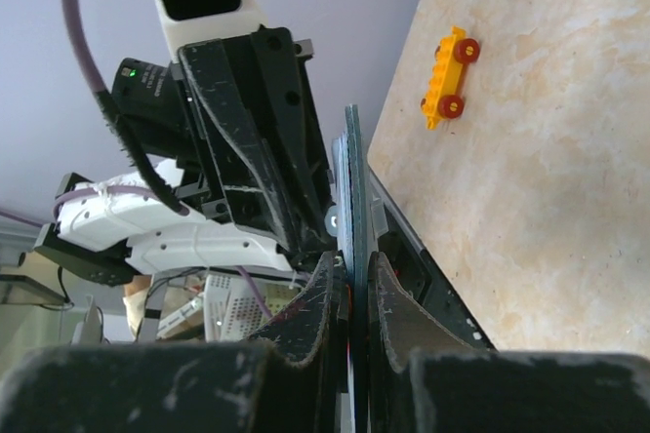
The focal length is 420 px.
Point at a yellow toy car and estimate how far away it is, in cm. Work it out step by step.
Location: (447, 72)
Opposite edges: (435, 128), (464, 29)
Span in pixels = √((464 − 435)² + (128 − 29)²) = 103 px
True span ≈ 11.7 cm
Distance from the camera = focal length × true span ÷ span in pixels = 420 × 11.7 ÷ 103 = 47.7 cm
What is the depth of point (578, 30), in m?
0.342
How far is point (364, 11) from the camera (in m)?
0.702
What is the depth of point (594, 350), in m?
0.275
